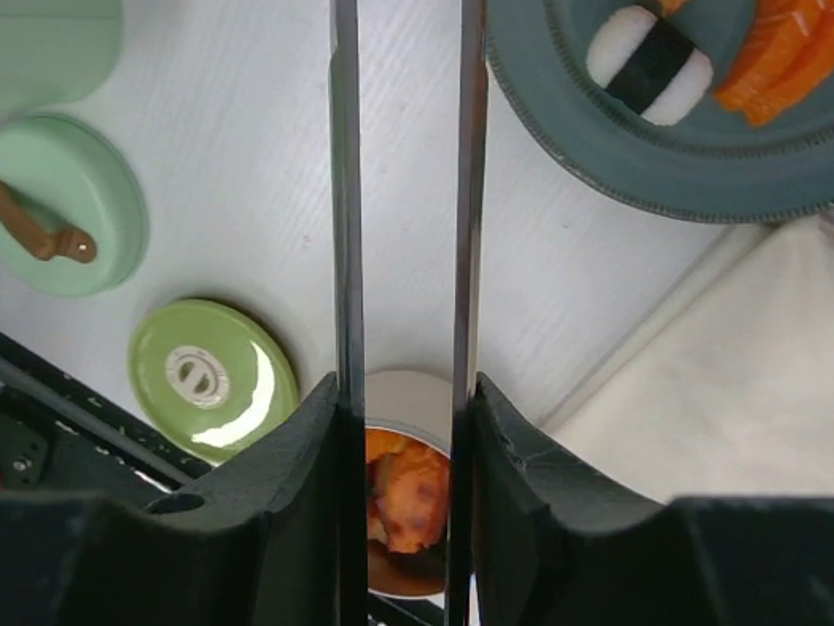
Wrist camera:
Q: With x increasing rightward in the image, would sorting the list [the lime-green lid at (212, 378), the black-and-white roll] by ascending x leave it unchanged?
A: Yes.
Q: Would the lime-green lid need a longer hook than the black-and-white roll to pull it in to the camera?
A: Yes.
Q: Suppose the black-and-white roll stays put and the lime-green lid is blown toward it. Would the lime-green lid drift to the right in the photo?
A: Yes.
Q: If air were blown at the cloth at (782, 387) from the outside inward toward the photo's middle, which way would the cloth at (782, 387) be pushed, right or left?
A: Left.
Q: Scanning the photo from top to bottom, do you reach the black-and-white roll before the lime-green lid?
A: Yes.
